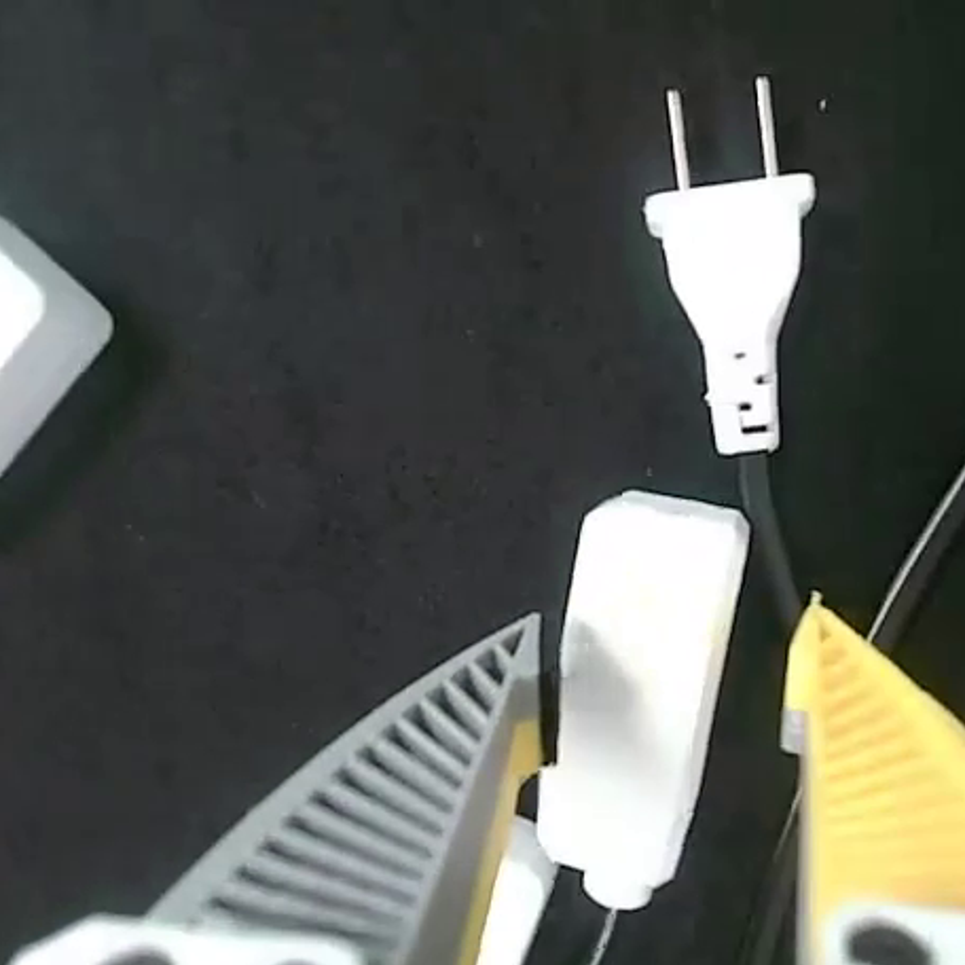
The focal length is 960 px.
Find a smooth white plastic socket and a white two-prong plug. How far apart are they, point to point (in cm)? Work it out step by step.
Smooth white plastic socket: pixel (657, 576), depth ≈ 12.7 cm
White two-prong plug: pixel (729, 233), depth ≈ 13.5 cm
Gap across the image ≈ 4.9 cm
Depth gap = 13.5 - 12.7 = 0.8 cm
Distance = √(gap across the image² + depth gap²) = √(4.9² + 0.8²) = 5.0 cm
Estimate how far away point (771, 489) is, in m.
0.147
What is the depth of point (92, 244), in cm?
15.5
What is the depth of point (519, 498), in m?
0.150
